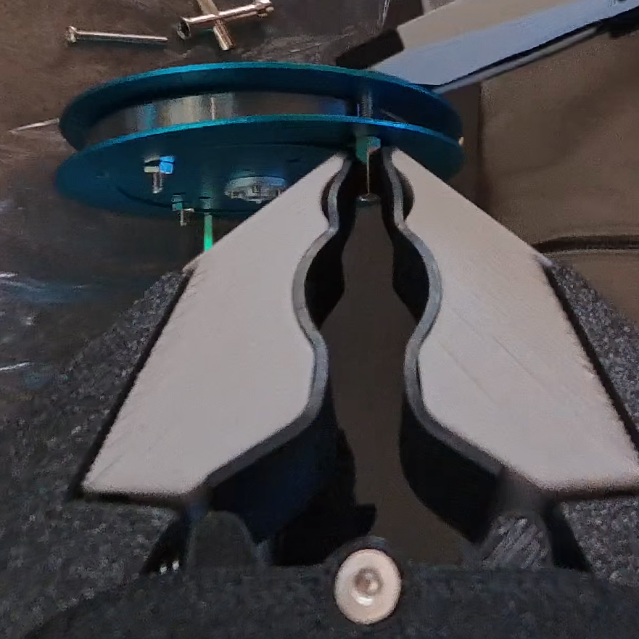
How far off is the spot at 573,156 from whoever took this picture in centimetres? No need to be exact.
The spot at 573,156 sits about 32 centimeters away.

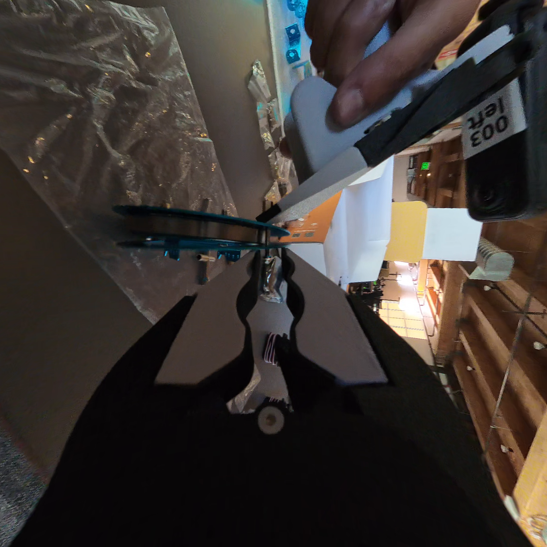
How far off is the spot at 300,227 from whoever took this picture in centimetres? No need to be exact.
The spot at 300,227 sits about 44 centimeters away.

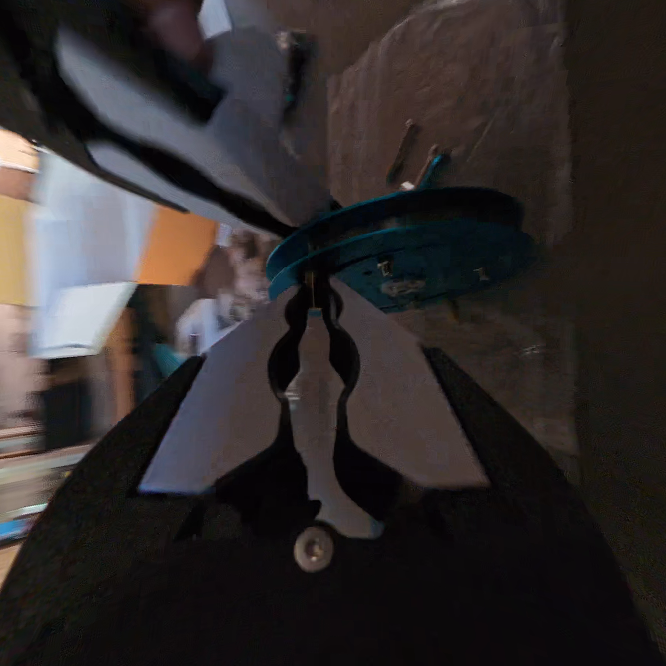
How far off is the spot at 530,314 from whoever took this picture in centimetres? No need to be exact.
The spot at 530,314 sits about 19 centimeters away.

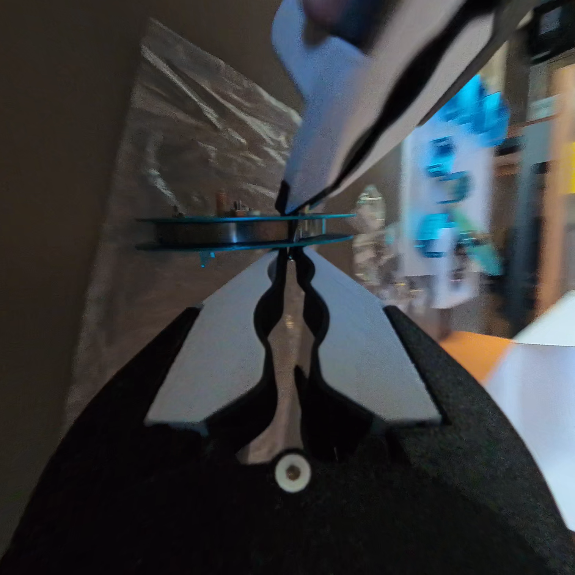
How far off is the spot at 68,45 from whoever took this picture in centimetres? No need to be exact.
The spot at 68,45 sits about 16 centimeters away.

